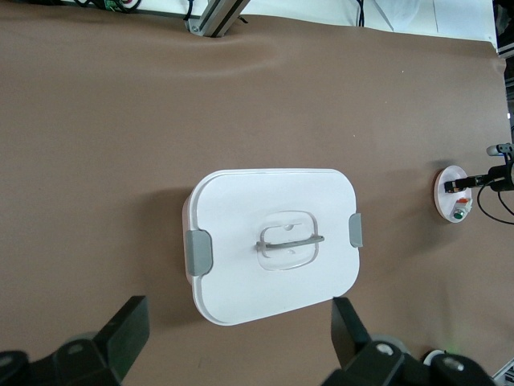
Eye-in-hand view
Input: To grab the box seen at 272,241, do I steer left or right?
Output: Right
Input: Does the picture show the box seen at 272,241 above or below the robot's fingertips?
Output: Above
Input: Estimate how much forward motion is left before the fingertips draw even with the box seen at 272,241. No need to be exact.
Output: 13 inches
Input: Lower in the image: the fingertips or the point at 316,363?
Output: The point at 316,363
